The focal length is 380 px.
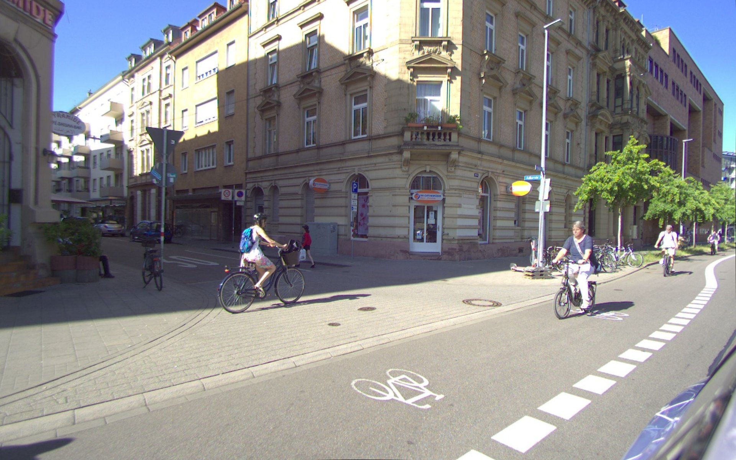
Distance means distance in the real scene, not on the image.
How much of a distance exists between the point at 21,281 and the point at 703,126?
2628 inches

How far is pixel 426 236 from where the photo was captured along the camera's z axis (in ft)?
64.4

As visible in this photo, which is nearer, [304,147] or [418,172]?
[418,172]

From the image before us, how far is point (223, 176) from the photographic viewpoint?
25.8 meters

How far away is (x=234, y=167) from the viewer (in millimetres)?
24890

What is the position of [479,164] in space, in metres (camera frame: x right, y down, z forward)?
(5.19, -2.62, 17.01)

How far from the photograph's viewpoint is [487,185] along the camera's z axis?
18653 mm

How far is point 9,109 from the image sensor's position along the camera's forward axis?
27.8 ft

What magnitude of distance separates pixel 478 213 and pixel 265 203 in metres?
12.3

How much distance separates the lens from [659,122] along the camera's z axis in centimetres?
3888

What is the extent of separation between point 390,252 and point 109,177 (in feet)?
131

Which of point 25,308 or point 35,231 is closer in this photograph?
point 25,308

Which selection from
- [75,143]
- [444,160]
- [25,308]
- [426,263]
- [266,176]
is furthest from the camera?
[75,143]

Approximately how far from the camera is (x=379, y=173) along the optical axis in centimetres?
1687

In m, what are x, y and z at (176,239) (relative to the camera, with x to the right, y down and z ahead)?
(-13.44, 0.95, 27.46)

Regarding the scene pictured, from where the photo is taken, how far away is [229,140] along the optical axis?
83.7ft

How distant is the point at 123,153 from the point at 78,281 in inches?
1416

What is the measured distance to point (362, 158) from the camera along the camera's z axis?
688 inches

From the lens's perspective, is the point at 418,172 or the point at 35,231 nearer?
the point at 35,231

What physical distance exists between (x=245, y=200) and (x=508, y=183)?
51.1 feet

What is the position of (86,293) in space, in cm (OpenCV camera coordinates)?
(-560, 133, 770)

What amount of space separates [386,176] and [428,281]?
22.9 feet

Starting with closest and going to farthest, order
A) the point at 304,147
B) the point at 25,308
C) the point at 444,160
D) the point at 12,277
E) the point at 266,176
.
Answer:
the point at 25,308
the point at 12,277
the point at 444,160
the point at 304,147
the point at 266,176
